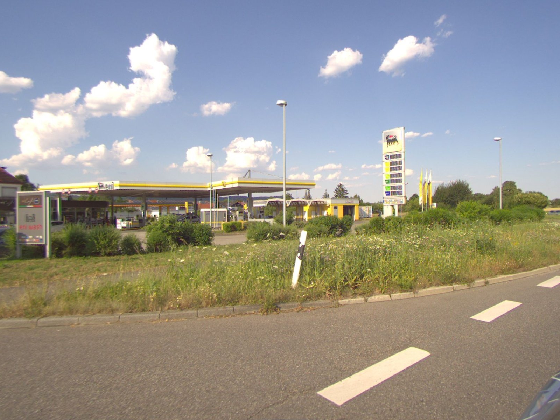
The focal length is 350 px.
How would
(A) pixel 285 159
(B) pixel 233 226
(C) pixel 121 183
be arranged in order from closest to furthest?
1. (A) pixel 285 159
2. (B) pixel 233 226
3. (C) pixel 121 183

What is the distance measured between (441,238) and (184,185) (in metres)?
39.6

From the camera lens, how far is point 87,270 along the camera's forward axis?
8174 millimetres

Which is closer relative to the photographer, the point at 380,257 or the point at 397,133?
the point at 380,257

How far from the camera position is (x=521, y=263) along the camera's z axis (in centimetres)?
794

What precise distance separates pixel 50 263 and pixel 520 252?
12.0m

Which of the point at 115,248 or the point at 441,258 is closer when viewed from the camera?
the point at 441,258

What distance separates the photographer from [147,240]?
12810 millimetres

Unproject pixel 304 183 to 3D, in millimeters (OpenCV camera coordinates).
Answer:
(3162, -3287, 44150)

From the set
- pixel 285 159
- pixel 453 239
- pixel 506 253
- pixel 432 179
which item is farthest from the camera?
pixel 432 179

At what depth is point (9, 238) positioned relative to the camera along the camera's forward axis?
37.8 feet

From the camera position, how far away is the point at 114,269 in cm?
836

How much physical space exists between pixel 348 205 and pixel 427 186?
15632mm

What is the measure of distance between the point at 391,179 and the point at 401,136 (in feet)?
9.10

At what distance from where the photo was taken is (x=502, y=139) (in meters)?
31.5

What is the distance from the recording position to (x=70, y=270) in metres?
8.10

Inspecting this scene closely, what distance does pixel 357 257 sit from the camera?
714 cm

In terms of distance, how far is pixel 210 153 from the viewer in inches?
1471

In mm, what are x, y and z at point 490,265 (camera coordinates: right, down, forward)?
(4692, 1187, 7695)

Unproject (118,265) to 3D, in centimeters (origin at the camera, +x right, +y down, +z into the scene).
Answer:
(-411, 135, 893)

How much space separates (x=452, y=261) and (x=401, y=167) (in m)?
16.5

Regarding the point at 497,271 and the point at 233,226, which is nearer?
the point at 497,271

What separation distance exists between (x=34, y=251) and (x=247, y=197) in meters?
35.8
